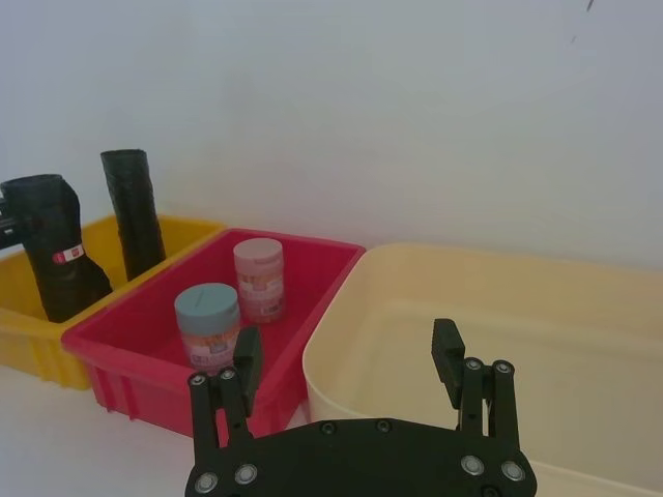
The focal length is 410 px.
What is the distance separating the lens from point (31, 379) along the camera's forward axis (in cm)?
35.1

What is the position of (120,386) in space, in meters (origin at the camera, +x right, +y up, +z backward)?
(-0.154, -0.101, -0.293)

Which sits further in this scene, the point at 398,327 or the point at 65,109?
the point at 65,109

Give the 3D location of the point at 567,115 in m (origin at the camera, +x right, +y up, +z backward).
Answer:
(0.211, 0.120, -0.365)

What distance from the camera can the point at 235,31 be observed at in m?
0.46

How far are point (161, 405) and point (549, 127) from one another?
405mm

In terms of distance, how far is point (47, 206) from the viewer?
0.33m

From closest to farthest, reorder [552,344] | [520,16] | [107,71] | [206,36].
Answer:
1. [520,16]
2. [552,344]
3. [206,36]
4. [107,71]

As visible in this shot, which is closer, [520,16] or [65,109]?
[520,16]

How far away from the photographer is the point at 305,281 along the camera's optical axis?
471 millimetres

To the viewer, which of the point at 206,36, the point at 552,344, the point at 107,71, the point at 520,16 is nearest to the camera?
the point at 520,16

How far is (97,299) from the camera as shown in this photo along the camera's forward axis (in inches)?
14.86

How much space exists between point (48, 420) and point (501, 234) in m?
0.45

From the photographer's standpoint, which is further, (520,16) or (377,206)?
(377,206)

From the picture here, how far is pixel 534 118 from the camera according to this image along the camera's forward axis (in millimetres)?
377

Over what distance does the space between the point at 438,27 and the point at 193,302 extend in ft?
1.08

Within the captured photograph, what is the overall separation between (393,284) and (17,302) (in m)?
0.40

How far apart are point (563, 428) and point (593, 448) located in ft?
0.07

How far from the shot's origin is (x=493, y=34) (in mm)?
359

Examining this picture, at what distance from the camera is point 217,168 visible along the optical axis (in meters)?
0.53

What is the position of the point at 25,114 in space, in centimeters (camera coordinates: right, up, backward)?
(-46.3, 20.2, -60.6)

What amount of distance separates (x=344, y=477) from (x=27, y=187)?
345mm

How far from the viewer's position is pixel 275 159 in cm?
50.4
